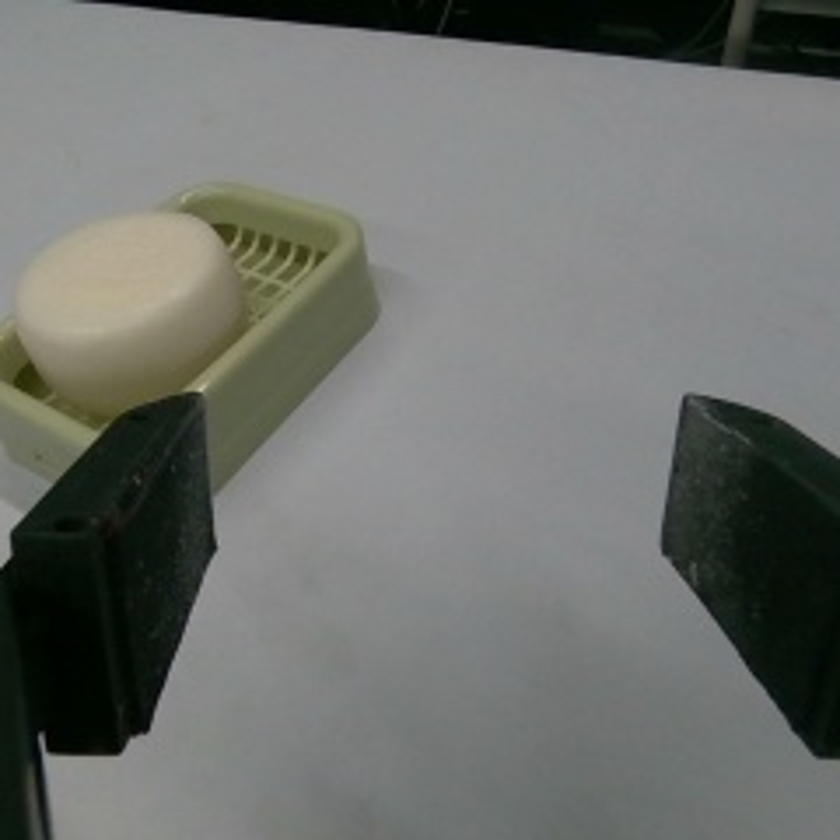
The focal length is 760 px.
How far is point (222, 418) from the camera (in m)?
0.217
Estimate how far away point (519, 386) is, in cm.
24.1
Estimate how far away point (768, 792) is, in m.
0.156
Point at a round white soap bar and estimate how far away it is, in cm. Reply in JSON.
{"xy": [134, 316], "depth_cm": 20.6}
